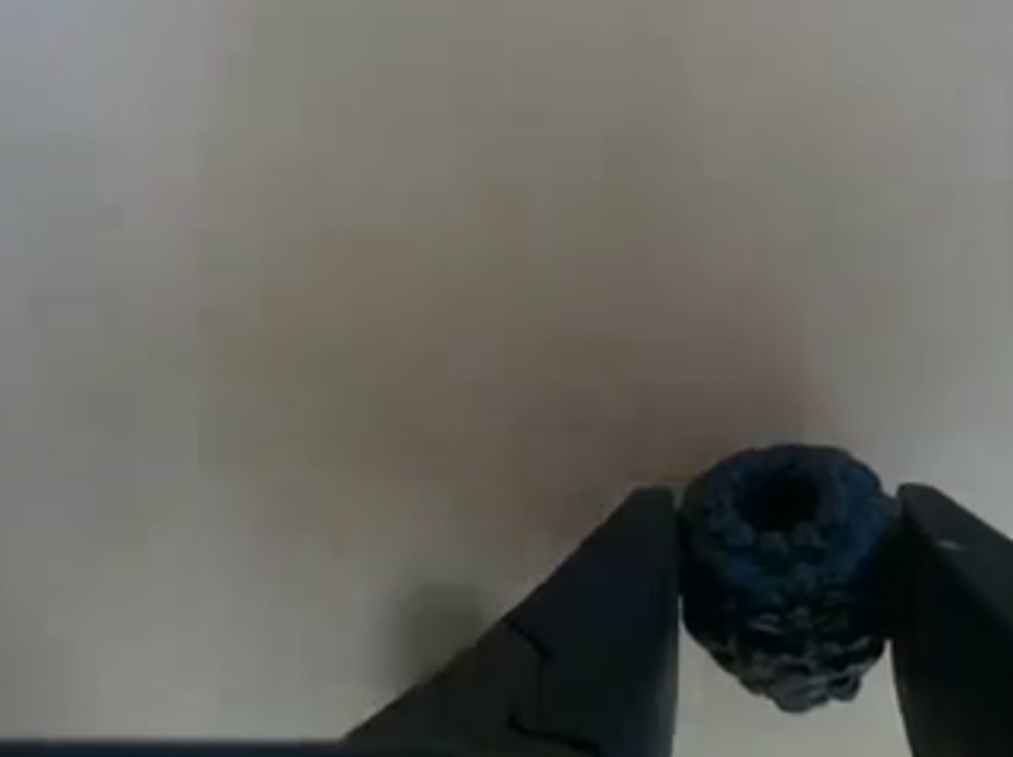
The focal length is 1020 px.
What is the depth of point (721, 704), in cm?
11.9
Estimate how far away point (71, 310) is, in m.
0.087
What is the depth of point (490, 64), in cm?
8.9
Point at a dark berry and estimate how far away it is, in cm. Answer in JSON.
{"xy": [781, 569], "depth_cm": 9.4}
